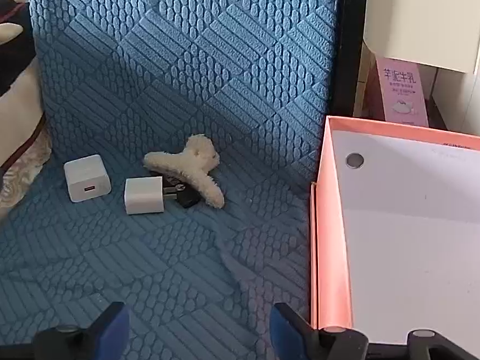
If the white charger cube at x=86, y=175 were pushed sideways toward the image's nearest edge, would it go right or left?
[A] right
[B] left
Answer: [B]
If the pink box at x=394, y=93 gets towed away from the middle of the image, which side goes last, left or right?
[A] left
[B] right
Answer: [A]
